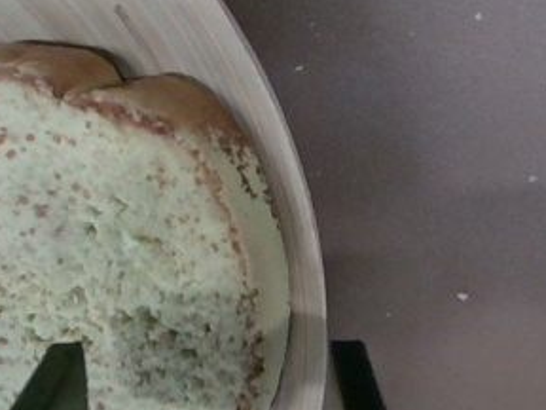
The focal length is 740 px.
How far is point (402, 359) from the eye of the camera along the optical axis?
219mm

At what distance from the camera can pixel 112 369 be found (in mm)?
180

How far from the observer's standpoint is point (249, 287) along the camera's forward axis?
0.531 ft

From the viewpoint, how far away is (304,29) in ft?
0.600

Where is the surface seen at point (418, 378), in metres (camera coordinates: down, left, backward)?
(0.049, -0.042, -0.221)

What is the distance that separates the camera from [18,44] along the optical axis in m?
0.167

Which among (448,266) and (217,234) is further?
(448,266)

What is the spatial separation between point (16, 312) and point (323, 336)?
0.246 feet

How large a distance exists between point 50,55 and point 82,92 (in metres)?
0.015

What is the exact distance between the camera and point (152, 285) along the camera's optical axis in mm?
169

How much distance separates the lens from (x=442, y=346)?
0.216 meters

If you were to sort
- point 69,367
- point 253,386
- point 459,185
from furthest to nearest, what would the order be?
1. point 459,185
2. point 253,386
3. point 69,367

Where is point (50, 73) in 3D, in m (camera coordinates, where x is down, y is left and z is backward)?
(-0.028, 0.048, -0.154)

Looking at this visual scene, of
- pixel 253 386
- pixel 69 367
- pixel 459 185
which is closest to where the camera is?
pixel 69 367

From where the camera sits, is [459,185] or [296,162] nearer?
[296,162]

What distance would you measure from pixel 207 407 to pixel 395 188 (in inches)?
2.88

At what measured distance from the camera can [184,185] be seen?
6.06 inches

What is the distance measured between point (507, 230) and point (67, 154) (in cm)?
11.7

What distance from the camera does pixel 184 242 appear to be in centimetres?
16.1

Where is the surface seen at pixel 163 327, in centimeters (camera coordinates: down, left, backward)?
(2.8, 2.5, -17.2)

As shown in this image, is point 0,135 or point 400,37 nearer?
point 0,135

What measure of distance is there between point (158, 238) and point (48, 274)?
33 mm

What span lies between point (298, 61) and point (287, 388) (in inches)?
3.14
